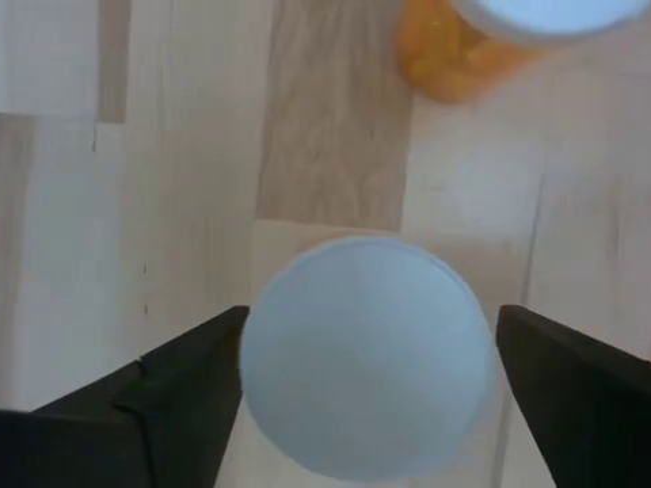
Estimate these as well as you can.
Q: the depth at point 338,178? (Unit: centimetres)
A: 13.9 cm
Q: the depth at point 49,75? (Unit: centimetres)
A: 13.8 cm
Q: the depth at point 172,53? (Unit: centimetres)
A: 13.7 cm
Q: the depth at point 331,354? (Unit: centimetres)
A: 7.6 cm
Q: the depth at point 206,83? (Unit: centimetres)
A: 13.7 cm
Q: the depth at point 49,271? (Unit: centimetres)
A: 14.3 cm
